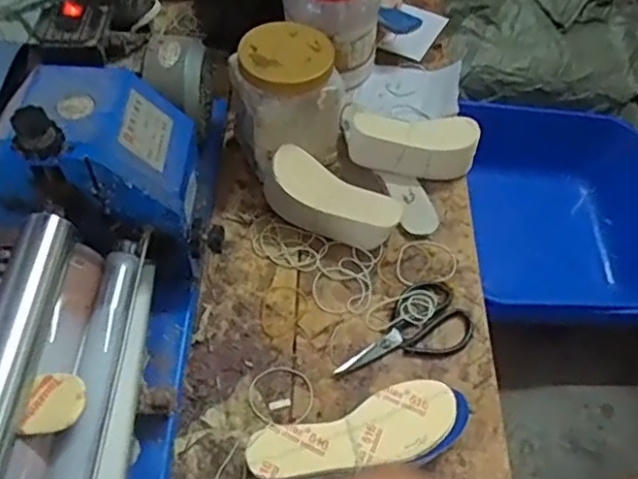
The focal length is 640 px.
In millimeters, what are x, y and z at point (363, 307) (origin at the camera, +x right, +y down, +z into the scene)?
(54, 84, 779)

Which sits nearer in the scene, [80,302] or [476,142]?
[80,302]

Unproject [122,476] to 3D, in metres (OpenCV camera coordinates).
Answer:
(-0.174, 0.210, 0.563)

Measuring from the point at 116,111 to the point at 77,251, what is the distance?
0.481 ft

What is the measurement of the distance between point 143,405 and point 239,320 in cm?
17.8

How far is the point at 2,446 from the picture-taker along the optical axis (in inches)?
19.40

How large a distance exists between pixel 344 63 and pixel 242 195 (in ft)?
0.883

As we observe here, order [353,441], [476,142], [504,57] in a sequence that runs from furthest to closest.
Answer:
[504,57], [476,142], [353,441]

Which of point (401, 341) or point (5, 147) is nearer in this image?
point (5, 147)

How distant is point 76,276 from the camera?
0.625m

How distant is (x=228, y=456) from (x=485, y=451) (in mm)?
275

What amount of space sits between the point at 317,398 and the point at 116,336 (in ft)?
0.754

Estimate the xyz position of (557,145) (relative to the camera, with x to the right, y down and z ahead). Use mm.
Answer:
(592, -233, 1582)

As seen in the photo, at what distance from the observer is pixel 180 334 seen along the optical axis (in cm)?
72.2

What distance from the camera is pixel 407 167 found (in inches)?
34.95

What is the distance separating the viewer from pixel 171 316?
720 mm

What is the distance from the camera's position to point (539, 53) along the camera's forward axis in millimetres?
1548

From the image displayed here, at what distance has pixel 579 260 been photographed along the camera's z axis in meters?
1.649

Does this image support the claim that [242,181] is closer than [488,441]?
No

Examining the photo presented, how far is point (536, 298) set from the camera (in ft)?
5.464

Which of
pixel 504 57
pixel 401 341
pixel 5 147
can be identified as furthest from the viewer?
pixel 504 57

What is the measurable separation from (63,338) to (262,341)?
23.7 centimetres

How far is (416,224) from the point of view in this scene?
0.845 metres
